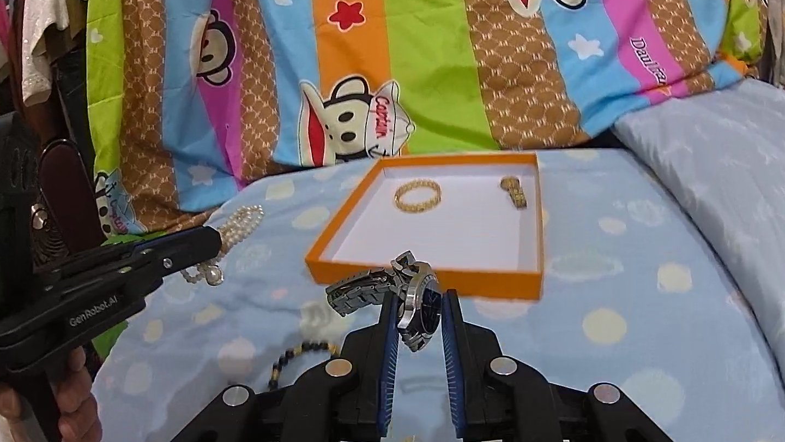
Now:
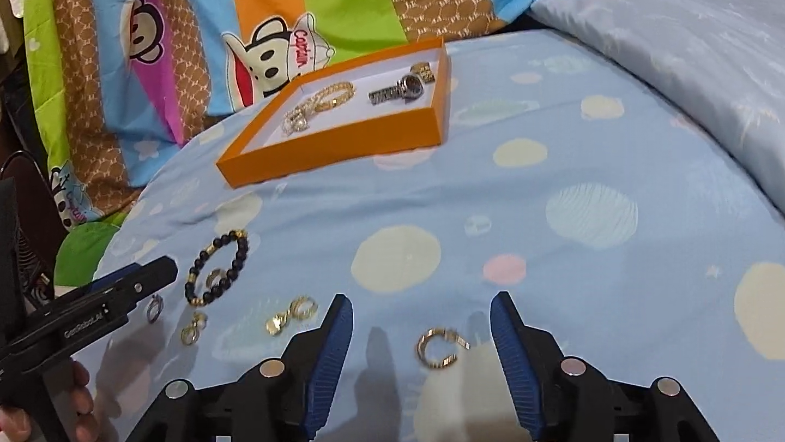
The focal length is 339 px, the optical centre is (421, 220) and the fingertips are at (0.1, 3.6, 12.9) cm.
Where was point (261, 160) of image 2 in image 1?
[354, 270]
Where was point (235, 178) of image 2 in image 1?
[322, 278]
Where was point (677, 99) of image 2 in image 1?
[736, 275]
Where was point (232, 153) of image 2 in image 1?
[320, 252]
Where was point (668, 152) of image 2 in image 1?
[718, 336]
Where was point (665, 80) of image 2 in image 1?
[731, 257]
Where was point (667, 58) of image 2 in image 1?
[738, 234]
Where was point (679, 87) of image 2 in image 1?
[741, 267]
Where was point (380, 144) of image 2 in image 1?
[482, 287]
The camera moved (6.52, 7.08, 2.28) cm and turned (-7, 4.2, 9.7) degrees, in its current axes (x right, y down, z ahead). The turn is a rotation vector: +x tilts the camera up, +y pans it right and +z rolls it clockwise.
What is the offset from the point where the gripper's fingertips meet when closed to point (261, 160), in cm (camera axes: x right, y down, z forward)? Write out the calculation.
Same point in image 1: (354, 270)
Lens distortion: too large to triangulate
Estimated depth ≈ 26.0 cm
Right of the camera ≈ -13.5 cm
Down from the camera ≈ -5.1 cm
Offset = (right, down, depth) - fingertips = (-13.5, -5.1, 26.0) - (0.1, 3.6, 12.9) = (-13.6, -8.7, 13.1) cm
Between the fingers? no
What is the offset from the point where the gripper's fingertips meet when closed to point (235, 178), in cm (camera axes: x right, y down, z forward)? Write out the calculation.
Same point in image 1: (322, 278)
Lens distortion: too large to triangulate
Estimated depth ≈ 27.7 cm
Right of the camera ≈ -17.2 cm
Down from the camera ≈ -3.8 cm
Offset = (right, down, depth) - fingertips = (-17.2, -3.8, 27.7) - (0.1, 3.6, 12.9) = (-17.3, -7.4, 14.8) cm
Between the fingers? no
